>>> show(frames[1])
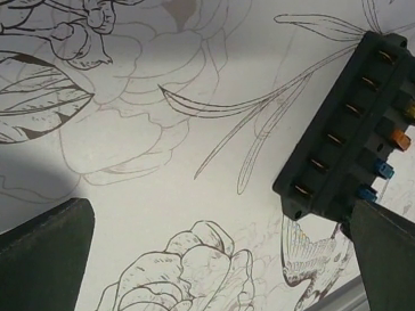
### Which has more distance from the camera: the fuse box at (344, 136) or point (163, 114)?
the fuse box at (344, 136)

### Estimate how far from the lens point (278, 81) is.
~194 millimetres

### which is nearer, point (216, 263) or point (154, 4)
point (154, 4)

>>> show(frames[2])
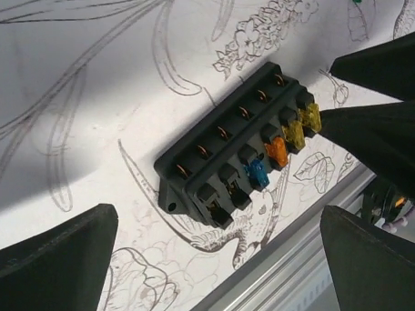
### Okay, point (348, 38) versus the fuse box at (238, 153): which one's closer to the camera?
the fuse box at (238, 153)

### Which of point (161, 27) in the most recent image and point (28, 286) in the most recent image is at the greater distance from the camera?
point (161, 27) in the most recent image

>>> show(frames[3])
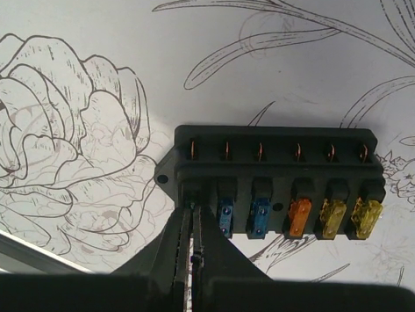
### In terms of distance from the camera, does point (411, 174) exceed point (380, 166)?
yes

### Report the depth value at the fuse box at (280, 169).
~149 millimetres

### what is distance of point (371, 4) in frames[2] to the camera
~260 millimetres

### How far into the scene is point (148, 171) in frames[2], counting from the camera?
~187 millimetres

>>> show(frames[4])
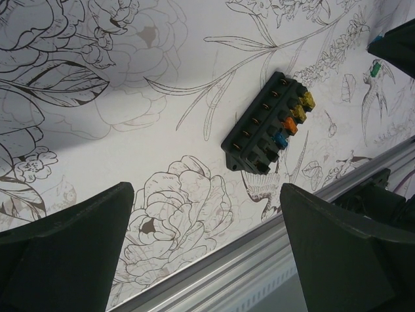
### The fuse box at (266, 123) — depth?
~235 millimetres

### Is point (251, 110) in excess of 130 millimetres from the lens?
yes

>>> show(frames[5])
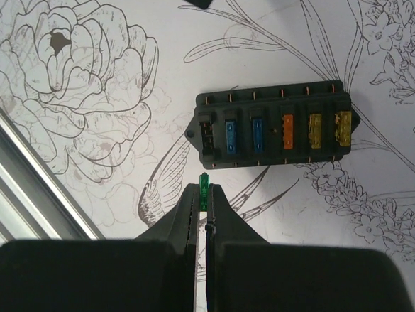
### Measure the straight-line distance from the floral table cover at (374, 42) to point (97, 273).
~202 millimetres

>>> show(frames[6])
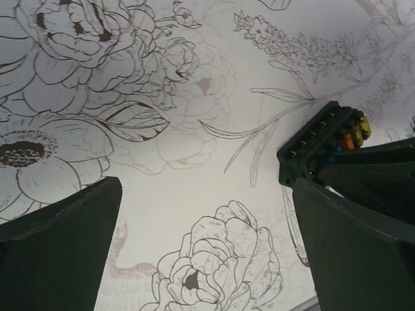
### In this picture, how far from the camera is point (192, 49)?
~218 millimetres

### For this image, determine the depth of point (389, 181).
~207 millimetres

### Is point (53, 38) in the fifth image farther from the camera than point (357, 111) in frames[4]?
no

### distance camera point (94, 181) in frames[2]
~169 millimetres

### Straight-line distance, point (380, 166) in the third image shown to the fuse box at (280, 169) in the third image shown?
~45 millimetres

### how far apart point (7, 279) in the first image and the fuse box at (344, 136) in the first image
~167 millimetres

